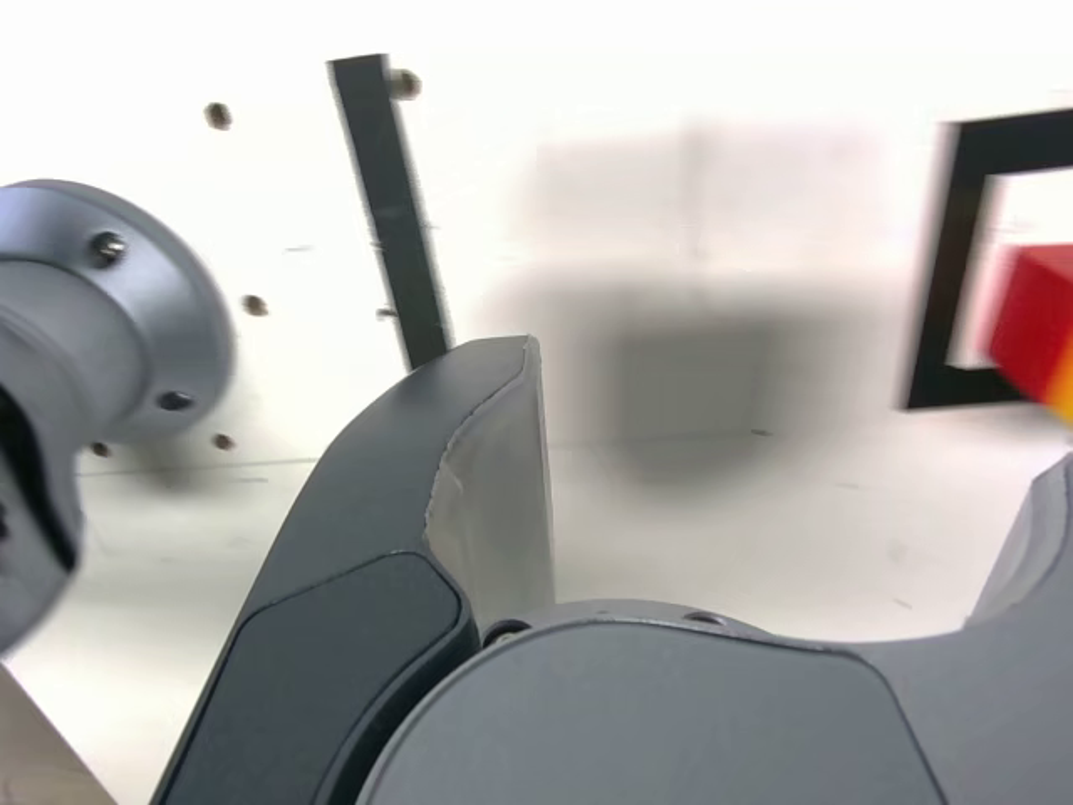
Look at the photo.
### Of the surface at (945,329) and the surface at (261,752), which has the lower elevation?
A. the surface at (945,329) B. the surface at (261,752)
A. the surface at (945,329)

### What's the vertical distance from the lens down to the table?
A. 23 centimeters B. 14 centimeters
A. 23 centimeters

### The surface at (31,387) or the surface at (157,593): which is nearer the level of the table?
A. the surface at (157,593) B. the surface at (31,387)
A. the surface at (157,593)

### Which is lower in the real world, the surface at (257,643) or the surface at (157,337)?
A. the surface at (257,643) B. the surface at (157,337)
B. the surface at (157,337)

